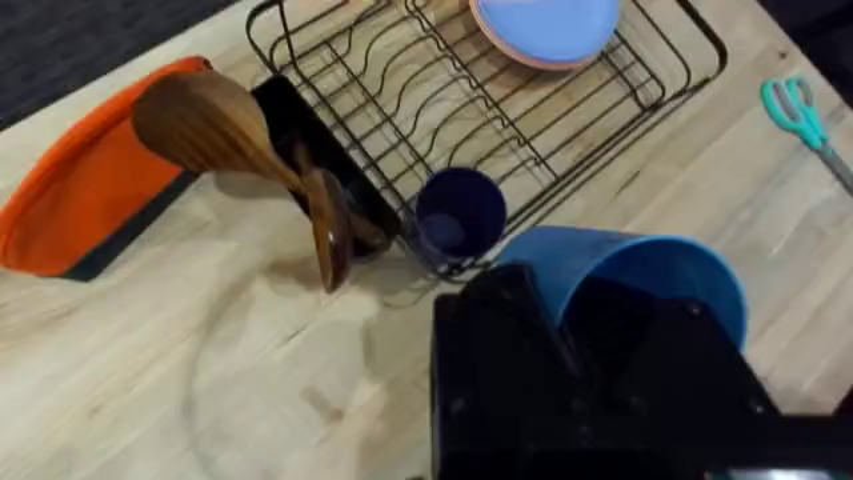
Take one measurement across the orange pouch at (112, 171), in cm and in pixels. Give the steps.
Physical size ≈ 10.4 cm
Edge pixels: (70, 129), (156, 215)
Apparent size = sqrt((156 - 70)^2 + (215 - 129)^2) = 122 px
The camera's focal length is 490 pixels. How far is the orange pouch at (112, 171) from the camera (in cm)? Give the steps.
Distance = focal length * physical size / apparent size = 490 * 10.4 / 122 = 41.8 cm
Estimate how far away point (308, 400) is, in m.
0.450
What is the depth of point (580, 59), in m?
0.523
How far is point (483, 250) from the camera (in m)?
0.413
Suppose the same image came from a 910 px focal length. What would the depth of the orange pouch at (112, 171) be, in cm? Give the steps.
Distance = focal length * physical size / apparent size = 910 * 10.4 / 122 = 77.6 cm
